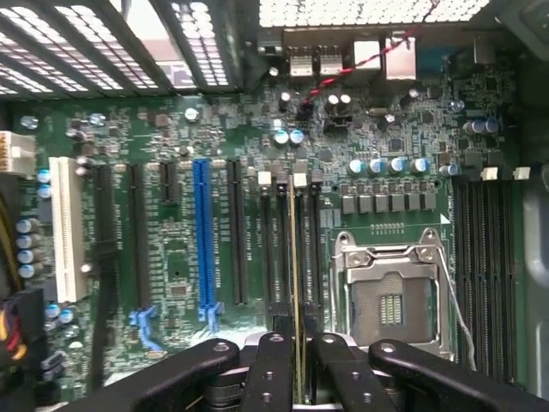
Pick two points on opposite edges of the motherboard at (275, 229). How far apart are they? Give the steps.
Actual span ~ 28.0 cm
Endpoints: (20, 254), (467, 211)
Span in pixels = sqrt((467 - 20)**2 + (254 - 211)**2) = 449 px
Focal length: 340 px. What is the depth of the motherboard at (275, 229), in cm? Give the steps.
Depth = focal length * actual span / span in pixels = 340 * 28.0 / 449 = 21.2 cm
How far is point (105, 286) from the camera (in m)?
0.20
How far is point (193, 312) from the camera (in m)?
0.21
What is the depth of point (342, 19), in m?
0.17
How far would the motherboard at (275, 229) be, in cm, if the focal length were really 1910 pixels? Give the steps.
Depth = focal length * actual span / span in pixels = 1910 * 28.0 / 449 = 119.1 cm
